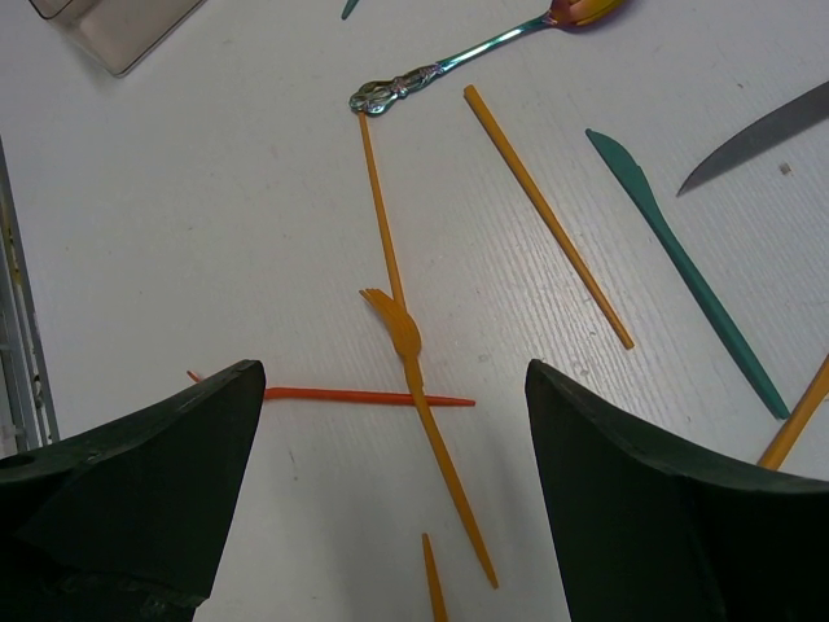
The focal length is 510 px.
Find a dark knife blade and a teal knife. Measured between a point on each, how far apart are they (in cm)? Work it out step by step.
Dark knife blade: pixel (805, 110), depth: about 27.8 cm
Teal knife: pixel (614, 154), depth: about 29.6 cm
Offset in the image plane: about 10.0 cm
Depth offset = 29.6 - 27.8 = 1.8 cm
Distance = sqrt(offset in the image plane^2 + depth offset^2) = sqrt(10.0^2 + 1.8^2) = 10.2 cm
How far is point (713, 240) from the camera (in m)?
0.277
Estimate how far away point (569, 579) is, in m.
0.111
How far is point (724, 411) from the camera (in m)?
0.262
